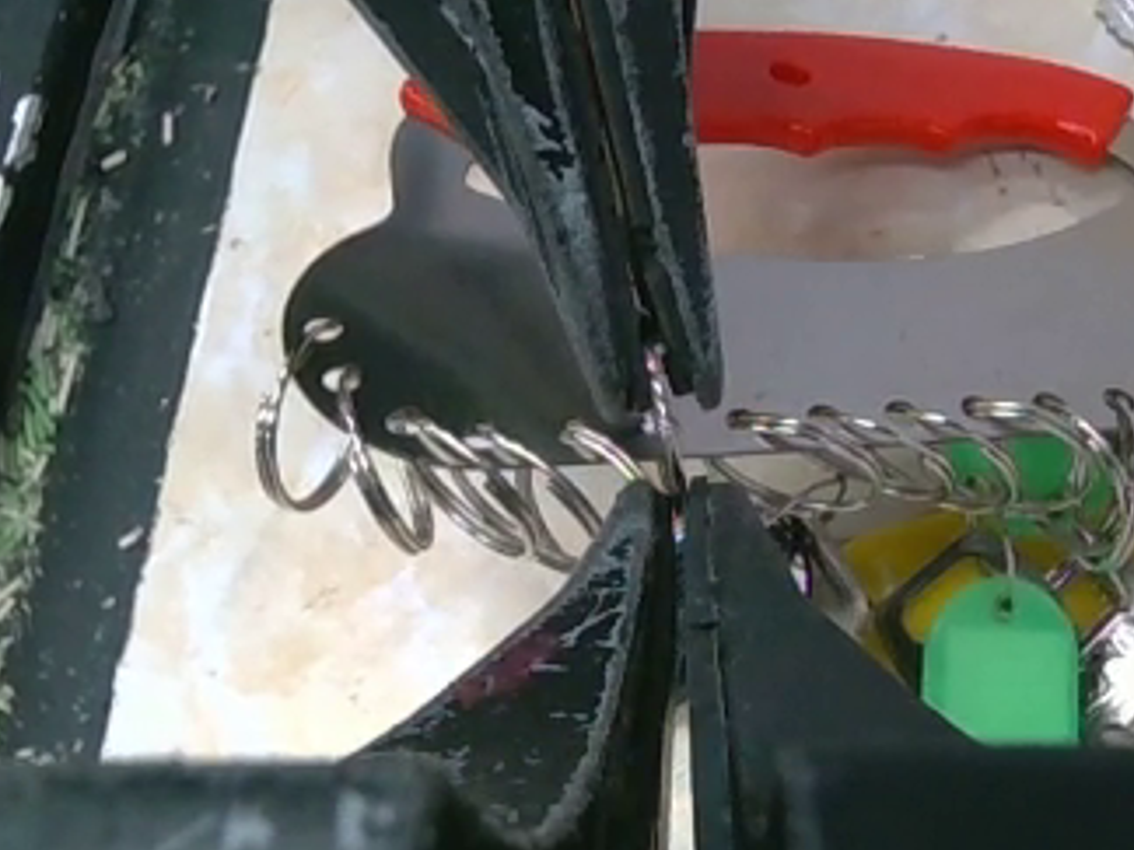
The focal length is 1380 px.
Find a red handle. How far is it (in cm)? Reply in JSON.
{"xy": [904, 96], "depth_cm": 21.4}
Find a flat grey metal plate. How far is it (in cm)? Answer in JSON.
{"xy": [1009, 316], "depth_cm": 17.3}
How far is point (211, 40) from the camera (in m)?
0.280
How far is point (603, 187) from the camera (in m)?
0.133
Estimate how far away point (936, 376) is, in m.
0.167
